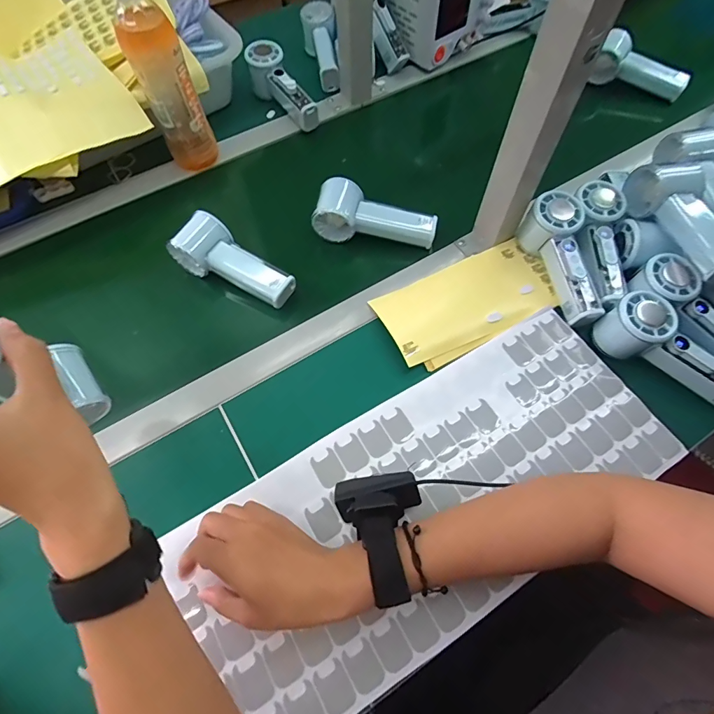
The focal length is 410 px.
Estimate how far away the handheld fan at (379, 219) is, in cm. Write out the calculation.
Opposite edges: (316, 203), (433, 241)
Actual span ≈ 15.1 cm
Span in pixels = √((433 - 316)² + (241 - 203)²) = 123 px
Distance from the camera = focal length · actual span / span in pixels = 410 · 15.1 / 123 = 50.3 cm
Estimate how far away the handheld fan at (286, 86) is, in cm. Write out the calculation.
Opposite edges: (251, 42), (307, 132)
Actual span ≈ 16.2 cm
Span in pixels = √((307 - 251)² + (132 - 42)²) = 106 px
Distance from the camera = focal length · actual span / span in pixels = 410 · 16.2 / 106 = 62.7 cm
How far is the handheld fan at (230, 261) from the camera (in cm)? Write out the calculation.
Opposite edges: (181, 228), (282, 306)
Actual span ≈ 15.3 cm
Span in pixels = √((282 - 181)² + (306 - 228)²) = 128 px
Distance from the camera = focal length · actual span / span in pixels = 410 · 15.3 / 128 = 49.0 cm
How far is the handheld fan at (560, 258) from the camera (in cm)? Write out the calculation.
Opposite edges: (547, 192), (575, 326)
Actual span ≈ 16.1 cm
Span in pixels = √((575 - 547)² + (326 - 192)²) = 137 px
Distance from the camera = focal length · actual span / span in pixels = 410 · 16.1 / 137 = 48.2 cm
